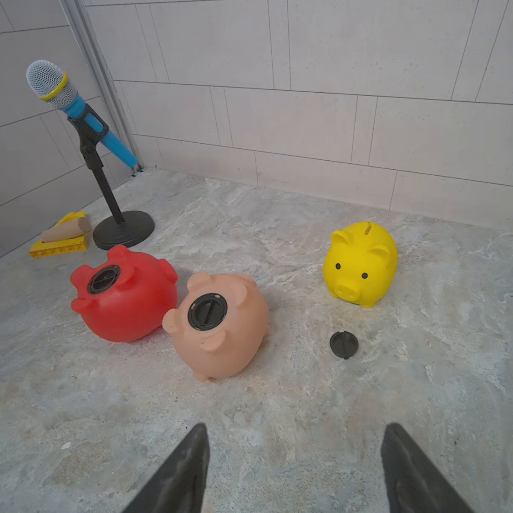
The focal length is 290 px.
Exercise: find the lateral displacement from the fingertips to the red piggy bank @ (x=126, y=293). Report lengths in cm.

Left by 20.2 cm

Exercise: find the lateral displacement from the fingertips to the peach-pink piggy bank @ (x=218, y=328). Report lengths in cm.

Left by 8.1 cm

Along the gripper's pointing direction, would the red piggy bank @ (x=126, y=293) lie beyond a 40 cm advance? Return a boolean.

False

Where along the depth axis is the peach-pink piggy bank @ (x=218, y=328), counting from the camera? Report lengths in cm.

29.6 cm

